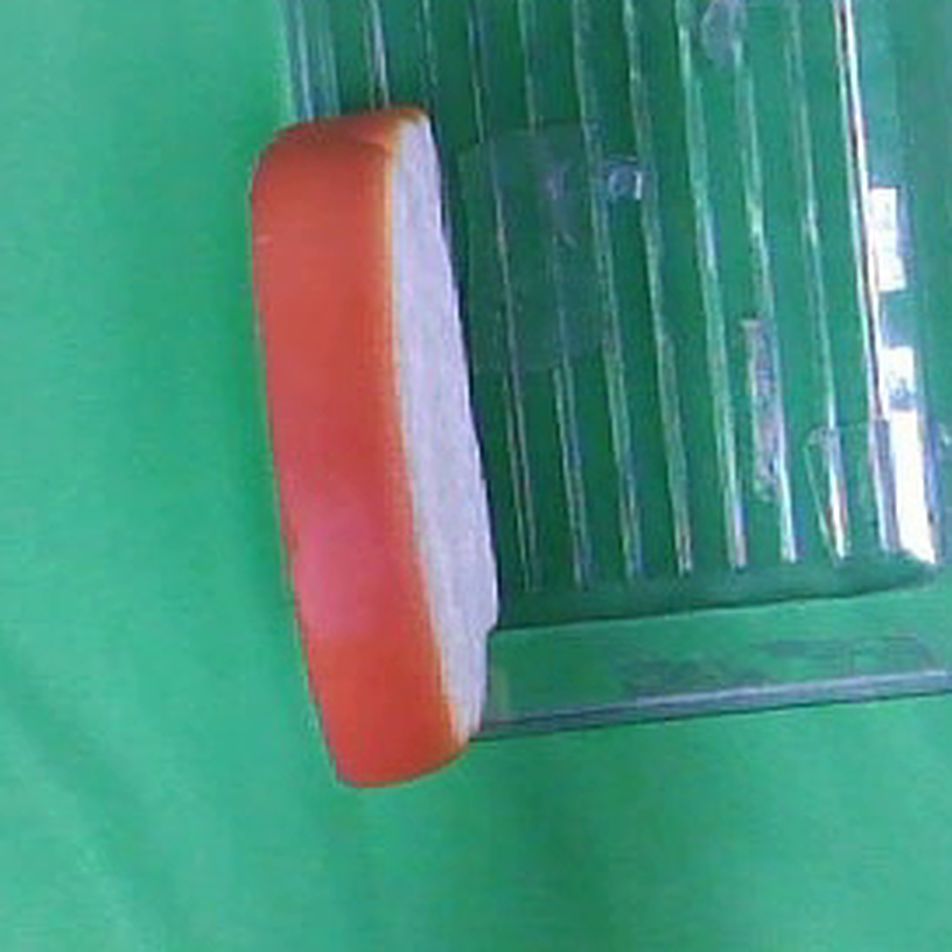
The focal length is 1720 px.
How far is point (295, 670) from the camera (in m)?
0.36
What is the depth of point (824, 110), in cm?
36.1
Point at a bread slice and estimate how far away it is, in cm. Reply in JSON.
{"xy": [379, 495], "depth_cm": 23.9}
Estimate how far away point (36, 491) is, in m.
0.36
